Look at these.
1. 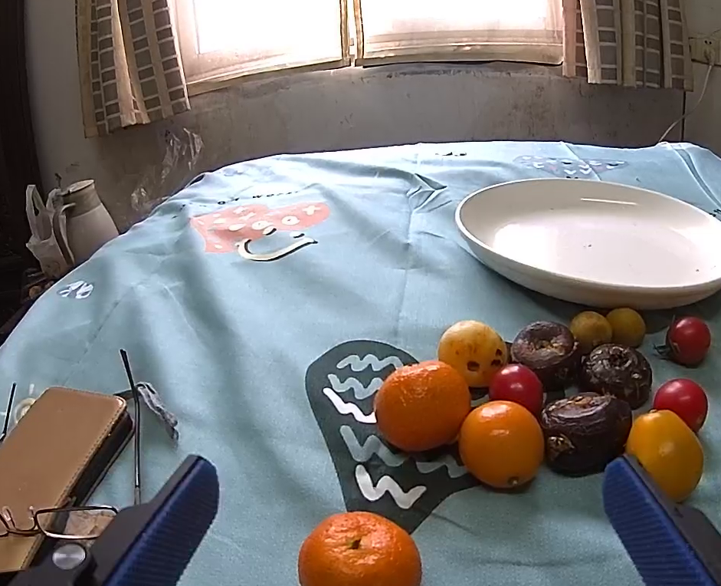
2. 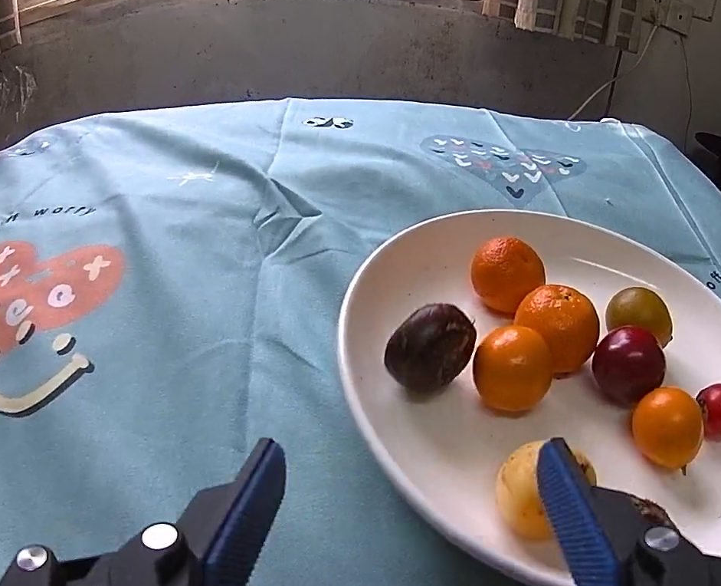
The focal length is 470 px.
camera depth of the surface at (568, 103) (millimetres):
995
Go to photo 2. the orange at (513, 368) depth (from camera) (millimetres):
196
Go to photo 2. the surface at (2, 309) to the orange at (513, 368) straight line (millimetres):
294
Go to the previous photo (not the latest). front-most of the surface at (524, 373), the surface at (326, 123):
surface at (524, 373)
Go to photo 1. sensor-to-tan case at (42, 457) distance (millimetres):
214
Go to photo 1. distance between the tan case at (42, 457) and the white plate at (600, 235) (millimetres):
470
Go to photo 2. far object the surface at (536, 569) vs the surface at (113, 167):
surface at (113, 167)
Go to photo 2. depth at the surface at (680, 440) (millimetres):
170
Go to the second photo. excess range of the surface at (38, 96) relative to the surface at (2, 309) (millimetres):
609
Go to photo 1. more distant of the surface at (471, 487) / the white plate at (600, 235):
white plate at (600, 235)
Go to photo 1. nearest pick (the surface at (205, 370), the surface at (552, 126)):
surface at (205, 370)
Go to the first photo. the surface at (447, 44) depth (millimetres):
1092
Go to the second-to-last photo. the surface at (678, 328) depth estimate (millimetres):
237
